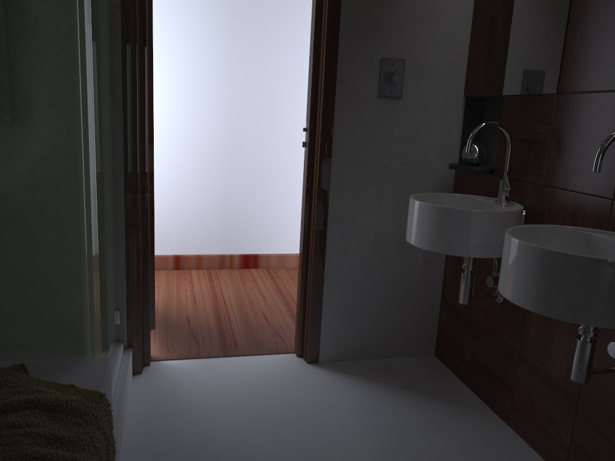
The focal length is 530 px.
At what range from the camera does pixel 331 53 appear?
224 centimetres

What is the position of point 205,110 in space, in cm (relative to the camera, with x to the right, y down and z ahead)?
(-71, -83, 369)

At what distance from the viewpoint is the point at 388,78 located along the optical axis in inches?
90.5

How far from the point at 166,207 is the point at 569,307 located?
3003 millimetres

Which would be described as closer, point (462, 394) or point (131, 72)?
point (131, 72)

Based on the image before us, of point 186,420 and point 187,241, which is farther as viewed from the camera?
point 187,241

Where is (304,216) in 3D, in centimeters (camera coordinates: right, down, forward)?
(-1, -6, 245)

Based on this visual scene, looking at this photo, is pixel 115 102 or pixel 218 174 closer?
pixel 115 102

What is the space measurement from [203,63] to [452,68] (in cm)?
188

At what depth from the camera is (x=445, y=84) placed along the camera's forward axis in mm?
2389

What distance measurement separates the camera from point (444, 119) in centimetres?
242

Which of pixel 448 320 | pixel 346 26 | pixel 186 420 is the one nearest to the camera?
pixel 186 420

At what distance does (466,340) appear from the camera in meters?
2.40

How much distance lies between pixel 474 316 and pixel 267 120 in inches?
84.0

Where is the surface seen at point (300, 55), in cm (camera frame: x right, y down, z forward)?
(-5, -124, 376)

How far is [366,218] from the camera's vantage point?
244cm

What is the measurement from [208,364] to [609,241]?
1.73 meters

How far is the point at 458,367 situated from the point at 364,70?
4.61ft

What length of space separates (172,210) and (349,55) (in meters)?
2.00

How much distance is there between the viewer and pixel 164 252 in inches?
151

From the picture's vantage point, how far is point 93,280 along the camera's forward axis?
4.86ft

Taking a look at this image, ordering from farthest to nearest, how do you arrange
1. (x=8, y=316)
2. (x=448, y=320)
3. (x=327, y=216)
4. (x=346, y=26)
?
(x=448, y=320) > (x=327, y=216) > (x=346, y=26) > (x=8, y=316)

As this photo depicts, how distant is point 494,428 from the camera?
207 cm
